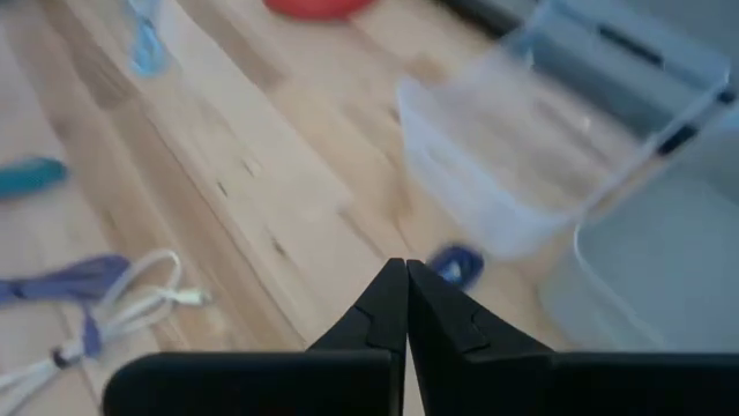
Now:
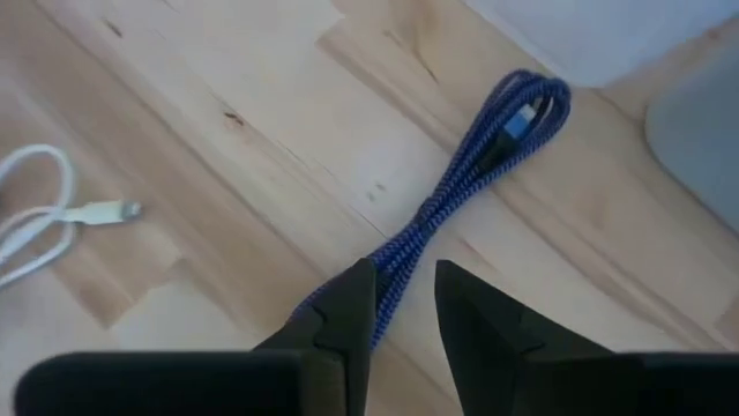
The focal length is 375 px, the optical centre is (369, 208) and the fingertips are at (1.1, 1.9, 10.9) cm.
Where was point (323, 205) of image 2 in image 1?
[321, 310]
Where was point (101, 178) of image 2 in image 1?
[193, 276]
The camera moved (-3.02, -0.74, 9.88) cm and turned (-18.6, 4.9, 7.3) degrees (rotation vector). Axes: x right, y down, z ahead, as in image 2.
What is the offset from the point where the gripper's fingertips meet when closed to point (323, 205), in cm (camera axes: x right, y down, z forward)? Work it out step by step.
In image 1: (321, 310)
Lens distortion: small
Corrected for the turn = (321, 310) rotated by (18.6, -4.9, -7.3) degrees = (296, 194)
Disparity in x = 296 - 323 = -27 px
Pixels from centre = 296 - 369 = -73 px
Depth = (focal length * move right - pixels from centre * move ahead) / disparity = (375 * (-3.02) - (-73) * 9.88) / (-27) = (-1132.5 - (-721.24)) / (-27) = -411.26 / (-27) = 15.2 cm
Right of the camera = (x - centre x) * depth / focal length = (323 - 369) * 15.2 / 375 = -1.9 cm
Down from the camera = (y - centre y) * depth / focal length = (205 - 208) * 15.2 / 375 = -0.1 cm
From the fingertips = (right, down, depth) - fingertips = (-1.9, -0.1, 15.2) - (1.1, 1.9, 10.9) = (-3.0, -2.0, 4.3) cm
Between the fingers? no
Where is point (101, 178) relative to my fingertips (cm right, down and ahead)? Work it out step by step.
In image 1: (193, 276)
Lens distortion: small
Corrected for the turn = (193, 276) rotated by (18.6, -4.9, -7.3) degrees = (158, 178)
Disparity in x = 158 - 101 = 57 px
Pixels from centre = 158 - 369 = -211 px
Depth = (focal length * move right - pixels from centre * move ahead) / disparity = (375 * (-3.02) - (-211) * 9.88) / 57 = (-1132.5 - (-2084.68)) / 57 = 952.18 / 57 = 16.7 cm
Right of the camera ~ -12.1 cm
Down from the camera ~ -1.4 cm
From the fingertips = (right, down, depth) - fingertips = (-12.1, -1.4, 16.7) - (1.1, 1.9, 10.9) = (-13.2, -3.3, 5.8) cm
Between the fingers? no
